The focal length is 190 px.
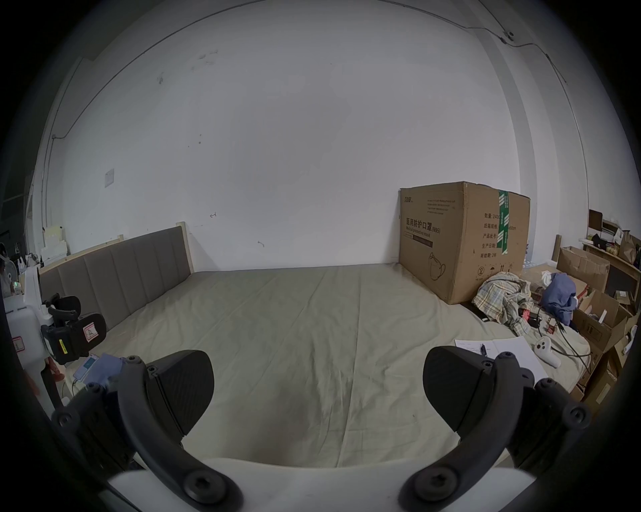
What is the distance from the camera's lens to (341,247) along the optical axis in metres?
1.216

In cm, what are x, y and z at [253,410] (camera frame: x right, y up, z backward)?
(-14.2, -32.8, -29.9)

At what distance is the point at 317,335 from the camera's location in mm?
560

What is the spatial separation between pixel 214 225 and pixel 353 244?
3.141ft

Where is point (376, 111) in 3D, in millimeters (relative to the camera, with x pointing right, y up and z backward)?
(358, 930, -954)

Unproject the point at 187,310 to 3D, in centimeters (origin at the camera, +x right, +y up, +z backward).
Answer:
(-59.2, -23.9, -68.8)

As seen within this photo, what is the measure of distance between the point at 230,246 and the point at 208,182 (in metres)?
0.479

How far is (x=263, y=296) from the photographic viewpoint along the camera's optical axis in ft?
2.735

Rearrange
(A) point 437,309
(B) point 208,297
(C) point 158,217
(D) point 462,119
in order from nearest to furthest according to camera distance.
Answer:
(A) point 437,309, (B) point 208,297, (D) point 462,119, (C) point 158,217

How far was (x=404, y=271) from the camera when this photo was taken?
1.056 metres

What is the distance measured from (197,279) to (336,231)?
3.146 feet

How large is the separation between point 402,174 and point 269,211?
88.9 cm

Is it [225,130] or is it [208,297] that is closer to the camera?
[208,297]

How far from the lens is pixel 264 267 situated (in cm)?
124.6

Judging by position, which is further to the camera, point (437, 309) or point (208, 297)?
point (208, 297)

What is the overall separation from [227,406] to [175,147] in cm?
161.6

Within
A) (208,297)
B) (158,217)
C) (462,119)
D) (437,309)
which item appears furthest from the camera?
(158,217)

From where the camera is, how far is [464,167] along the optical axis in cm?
101.5

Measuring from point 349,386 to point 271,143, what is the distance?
126.4 cm

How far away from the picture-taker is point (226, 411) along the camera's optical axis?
285 mm

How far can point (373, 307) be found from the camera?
0.705m

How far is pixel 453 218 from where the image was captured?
2.037 ft
